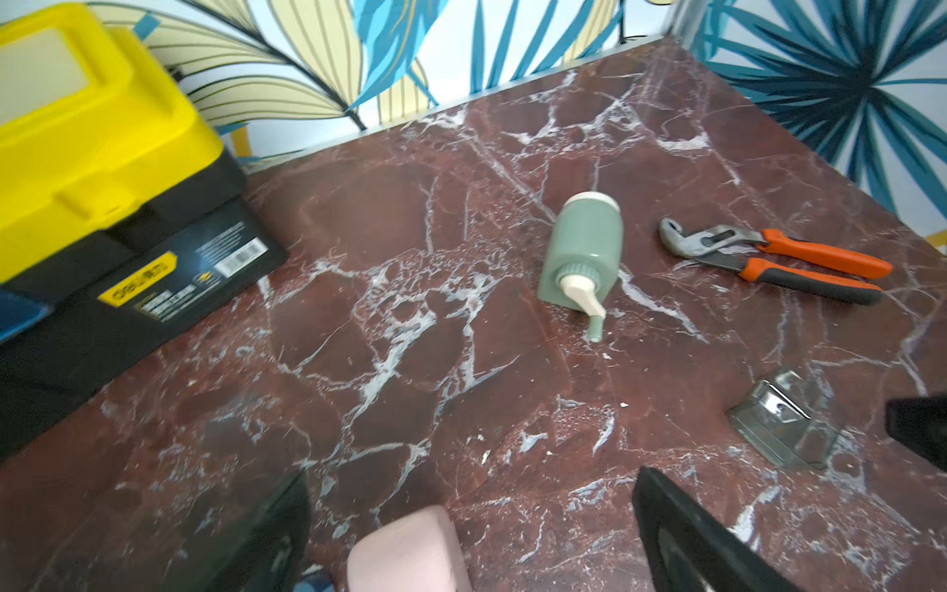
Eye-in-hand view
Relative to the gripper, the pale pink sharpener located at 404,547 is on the left.
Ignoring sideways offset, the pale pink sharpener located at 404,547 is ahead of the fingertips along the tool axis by 1.6 inches.
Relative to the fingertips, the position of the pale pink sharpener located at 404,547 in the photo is lower.
